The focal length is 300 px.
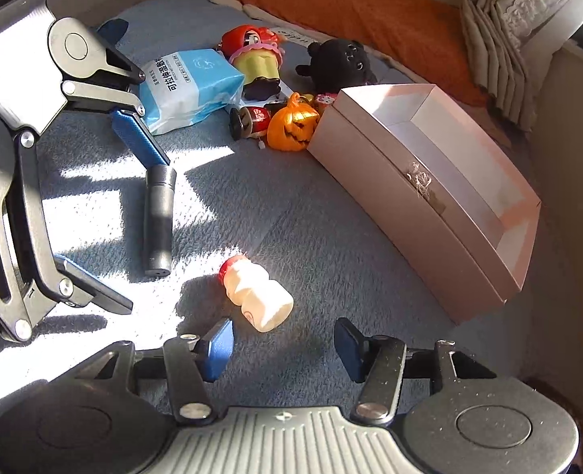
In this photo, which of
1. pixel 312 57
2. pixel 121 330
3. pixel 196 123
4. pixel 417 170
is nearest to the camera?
pixel 121 330

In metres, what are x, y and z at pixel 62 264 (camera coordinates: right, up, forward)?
(-0.092, -0.010, 0.094)

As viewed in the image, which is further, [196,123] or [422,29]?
[422,29]

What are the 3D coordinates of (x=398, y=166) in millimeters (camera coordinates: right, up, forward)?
(75, 50, 197)

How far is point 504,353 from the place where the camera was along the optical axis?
0.208 m

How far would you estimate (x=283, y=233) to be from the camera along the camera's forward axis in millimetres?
210

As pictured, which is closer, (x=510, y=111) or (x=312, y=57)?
(x=312, y=57)

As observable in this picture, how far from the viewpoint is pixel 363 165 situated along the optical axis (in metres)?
0.221

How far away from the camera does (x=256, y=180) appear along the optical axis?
0.231m

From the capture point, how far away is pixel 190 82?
21.0cm

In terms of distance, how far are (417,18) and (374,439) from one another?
767 mm

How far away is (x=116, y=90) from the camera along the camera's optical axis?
13.8 cm

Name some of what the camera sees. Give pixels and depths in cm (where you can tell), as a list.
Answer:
- pumpkin [294, 123]: 24.0 cm
- bottle [257, 296]: 15.3 cm
- box [433, 170]
- wipes pack [190, 89]: 20.8 cm
- wind-up toy [250, 121]: 24.1 cm
- black plush [338, 67]: 28.3 cm

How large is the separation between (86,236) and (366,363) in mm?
180

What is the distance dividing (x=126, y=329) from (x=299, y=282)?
111mm

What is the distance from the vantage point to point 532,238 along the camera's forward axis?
0.208m

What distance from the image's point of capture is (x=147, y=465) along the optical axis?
0.118ft

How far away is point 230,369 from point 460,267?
0.167 meters
